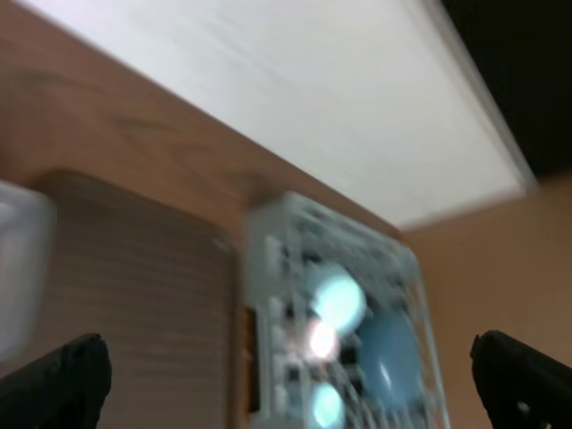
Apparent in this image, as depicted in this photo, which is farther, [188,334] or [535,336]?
[535,336]

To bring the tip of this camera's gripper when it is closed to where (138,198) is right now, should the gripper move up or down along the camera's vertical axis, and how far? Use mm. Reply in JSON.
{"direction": "up", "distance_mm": 55}

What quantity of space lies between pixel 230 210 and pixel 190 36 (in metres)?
0.27

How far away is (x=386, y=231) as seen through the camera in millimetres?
1130

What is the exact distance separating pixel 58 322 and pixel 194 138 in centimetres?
34.3

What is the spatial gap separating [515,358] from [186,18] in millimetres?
544

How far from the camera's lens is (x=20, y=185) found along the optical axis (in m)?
0.41

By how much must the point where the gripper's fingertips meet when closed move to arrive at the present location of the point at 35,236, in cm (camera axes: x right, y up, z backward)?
(-20.3, 1.6, -21.7)

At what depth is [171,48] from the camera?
1.796 ft

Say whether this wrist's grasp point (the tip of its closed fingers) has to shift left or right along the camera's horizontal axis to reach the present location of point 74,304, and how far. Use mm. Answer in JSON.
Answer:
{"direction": "left", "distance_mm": 224}

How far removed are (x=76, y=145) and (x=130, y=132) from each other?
0.272 feet

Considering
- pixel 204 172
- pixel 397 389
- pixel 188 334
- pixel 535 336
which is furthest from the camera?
pixel 535 336

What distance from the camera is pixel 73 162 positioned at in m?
0.46

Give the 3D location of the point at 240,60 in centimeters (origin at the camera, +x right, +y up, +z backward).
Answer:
(-6.8, 22.9, -57.4)

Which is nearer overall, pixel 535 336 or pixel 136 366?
pixel 136 366

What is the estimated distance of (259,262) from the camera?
602mm

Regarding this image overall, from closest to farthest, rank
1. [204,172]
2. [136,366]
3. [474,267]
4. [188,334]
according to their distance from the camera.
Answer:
1. [136,366]
2. [188,334]
3. [204,172]
4. [474,267]

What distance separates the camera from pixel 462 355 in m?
0.96

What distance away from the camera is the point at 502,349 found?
84 mm

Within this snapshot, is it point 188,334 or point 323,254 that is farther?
point 323,254

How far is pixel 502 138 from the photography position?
2.703 ft

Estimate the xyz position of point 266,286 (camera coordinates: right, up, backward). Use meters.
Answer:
(-0.029, -0.108, -0.580)

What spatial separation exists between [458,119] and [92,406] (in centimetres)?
77.7

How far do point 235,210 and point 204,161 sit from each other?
3.74 inches

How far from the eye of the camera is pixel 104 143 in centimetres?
50.0

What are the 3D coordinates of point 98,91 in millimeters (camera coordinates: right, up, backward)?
(-252, 165, -519)

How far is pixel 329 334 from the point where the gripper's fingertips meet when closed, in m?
0.50
